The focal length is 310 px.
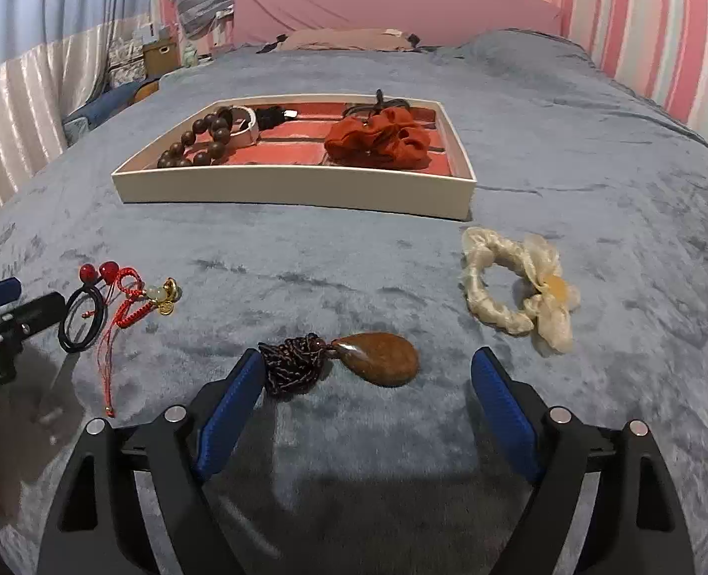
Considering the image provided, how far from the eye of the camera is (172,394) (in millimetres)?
124

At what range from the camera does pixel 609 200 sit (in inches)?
10.04

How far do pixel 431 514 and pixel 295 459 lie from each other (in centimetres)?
6.0

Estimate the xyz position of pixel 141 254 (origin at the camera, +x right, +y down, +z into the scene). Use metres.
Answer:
(-0.159, -0.022, 0.190)

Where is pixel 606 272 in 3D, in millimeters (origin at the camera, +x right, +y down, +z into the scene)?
(197, -9, 181)

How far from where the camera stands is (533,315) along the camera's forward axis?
0.146 m

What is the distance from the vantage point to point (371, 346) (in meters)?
0.139

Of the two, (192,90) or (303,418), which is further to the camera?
(192,90)

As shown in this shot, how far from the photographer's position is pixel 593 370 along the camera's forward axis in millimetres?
132

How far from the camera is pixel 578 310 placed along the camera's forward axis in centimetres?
16.2

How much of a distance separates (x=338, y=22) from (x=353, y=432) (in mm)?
1914

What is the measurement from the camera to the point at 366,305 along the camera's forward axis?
0.546 feet

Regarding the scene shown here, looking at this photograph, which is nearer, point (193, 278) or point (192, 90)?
point (193, 278)

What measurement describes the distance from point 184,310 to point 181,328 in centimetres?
1.3

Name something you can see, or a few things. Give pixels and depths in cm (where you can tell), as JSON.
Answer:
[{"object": "cream scrunchie", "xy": [520, 289], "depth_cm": 17.6}, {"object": "rust scrunchie", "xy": [380, 142], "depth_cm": 24.8}, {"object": "cream tray", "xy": [290, 188], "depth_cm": 21.6}, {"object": "brown bead bracelet", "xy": [195, 142]}, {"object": "pillow", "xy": [344, 40], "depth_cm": 116.1}, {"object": "brown teardrop pendant", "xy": [376, 359], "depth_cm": 13.5}]

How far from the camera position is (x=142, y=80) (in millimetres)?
1260

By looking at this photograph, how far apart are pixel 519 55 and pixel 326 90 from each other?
957 millimetres

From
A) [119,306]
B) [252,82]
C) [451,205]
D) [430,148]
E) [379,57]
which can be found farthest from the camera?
[379,57]
